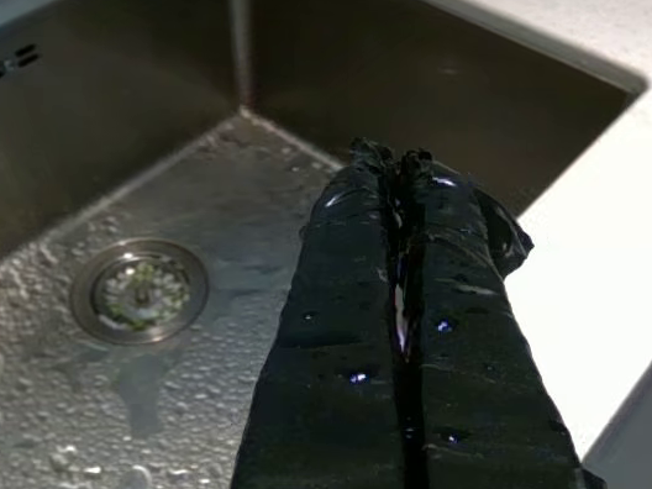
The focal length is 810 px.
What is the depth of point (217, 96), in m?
0.809
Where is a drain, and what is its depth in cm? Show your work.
Position in the image: (137, 299)
Edge pixels: (72, 291), (206, 291)
Span in pixels = 206 - 72 = 134 px
Physical span: about 11.3 cm
Distance from the camera = focal length * physical span / span in pixels = 810 * 11.3 / 134 = 68.3 cm
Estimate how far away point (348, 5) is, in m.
0.687
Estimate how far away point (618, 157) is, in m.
0.483
